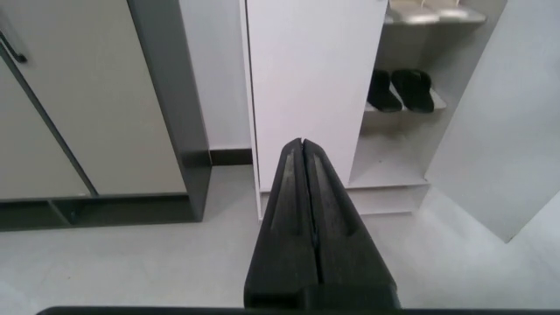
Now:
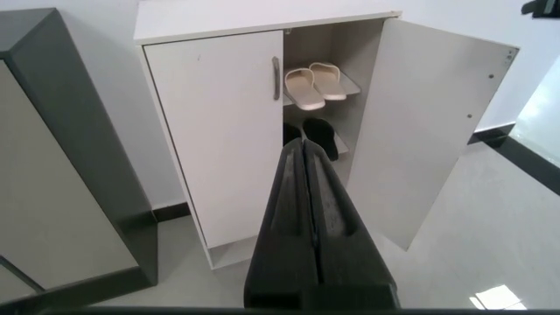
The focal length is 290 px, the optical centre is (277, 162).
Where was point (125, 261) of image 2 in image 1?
[176, 185]
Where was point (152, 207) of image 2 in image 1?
[210, 147]
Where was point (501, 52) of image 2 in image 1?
out of view
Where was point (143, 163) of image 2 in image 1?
[211, 93]
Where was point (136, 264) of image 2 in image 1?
[186, 190]
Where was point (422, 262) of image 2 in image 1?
[520, 268]
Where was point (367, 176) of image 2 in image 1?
[471, 134]
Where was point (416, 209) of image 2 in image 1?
[544, 178]
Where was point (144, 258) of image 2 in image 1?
[194, 189]
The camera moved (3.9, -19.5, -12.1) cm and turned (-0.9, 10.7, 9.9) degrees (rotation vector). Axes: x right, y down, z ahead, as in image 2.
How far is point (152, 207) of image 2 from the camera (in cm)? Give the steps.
Same point in image 1: (210, 147)
Lens distortion: small
With the camera's turn undone = (210, 147) rotated by (0.9, -10.7, -9.9) degrees = (148, 159)
Disparity in y = 159 - 207 = -48 px
Pixels from centre = 159 - 162 = -3 px
Depth = (focal length × move down - pixels from centre × move ahead) / disparity = (290 × (-19.5) - (-3) × (-12.1)) / (-48) = (-5655 - 36.3) / (-48) = -5691.3 / (-48) = 118.6 cm
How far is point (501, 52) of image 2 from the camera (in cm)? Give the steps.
Same point in image 1: out of view, so can't triangulate
Depth by eye ≈ 50.7 cm
